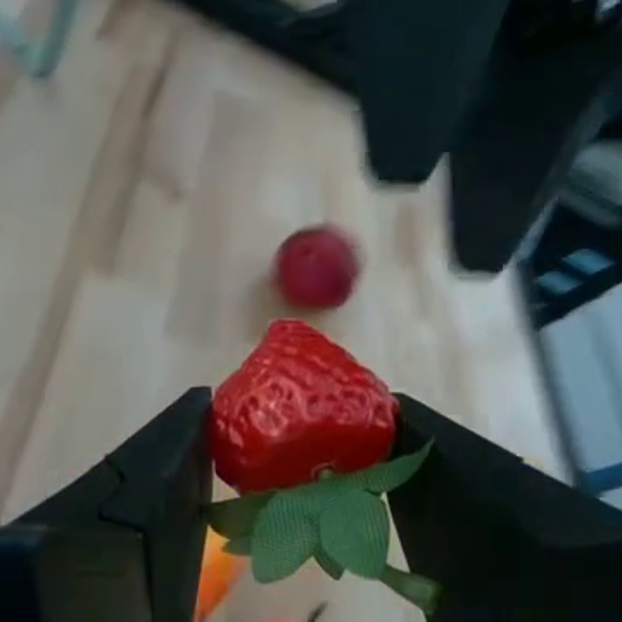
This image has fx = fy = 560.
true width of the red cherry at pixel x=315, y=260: 4.4cm
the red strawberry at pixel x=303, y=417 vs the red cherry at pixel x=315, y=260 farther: the red cherry
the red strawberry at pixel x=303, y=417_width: 2.4cm
